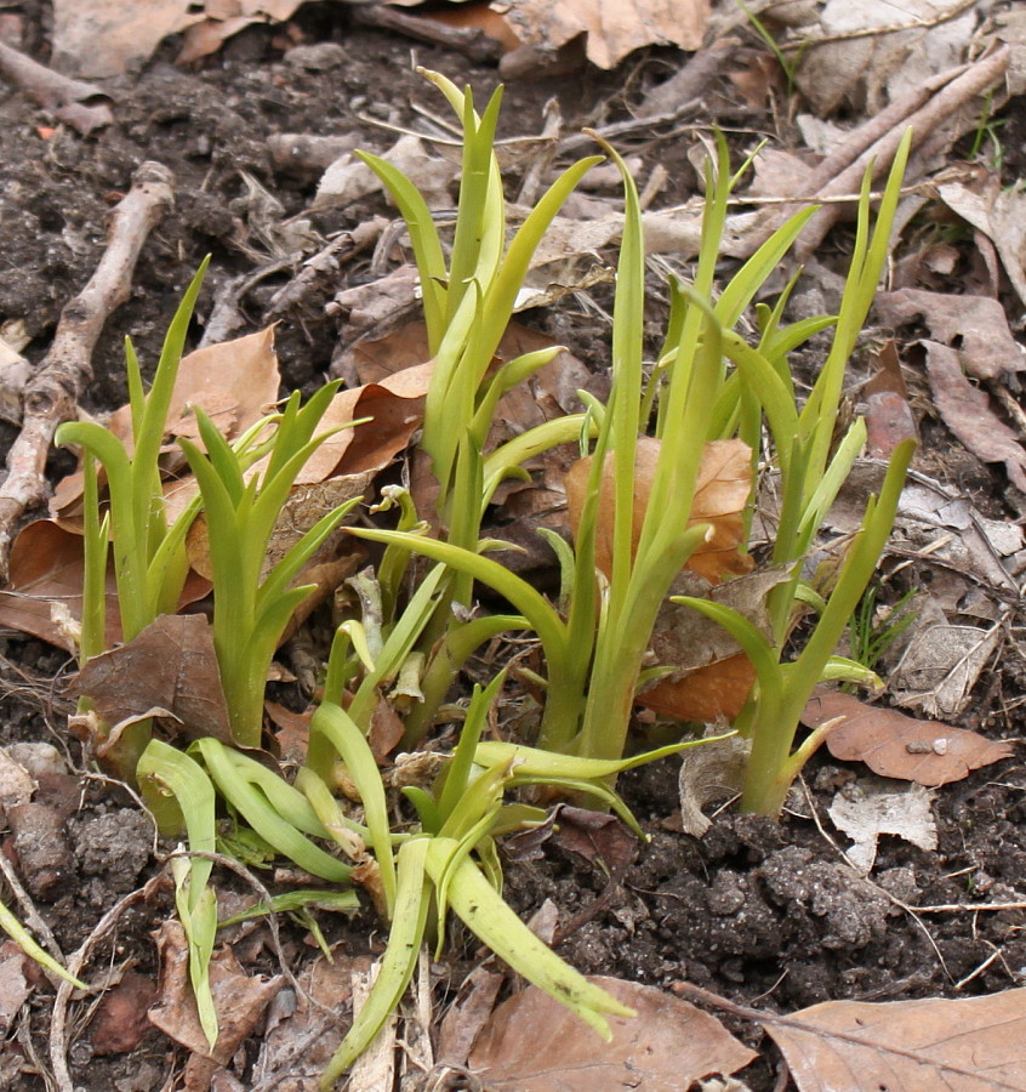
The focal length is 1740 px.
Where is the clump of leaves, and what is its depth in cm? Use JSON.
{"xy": [570, 635], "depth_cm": 44.7}
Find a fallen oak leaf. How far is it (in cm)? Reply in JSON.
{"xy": [899, 740], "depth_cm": 49.9}
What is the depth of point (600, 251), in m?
0.618
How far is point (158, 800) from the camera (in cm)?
45.2
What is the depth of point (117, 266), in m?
0.594
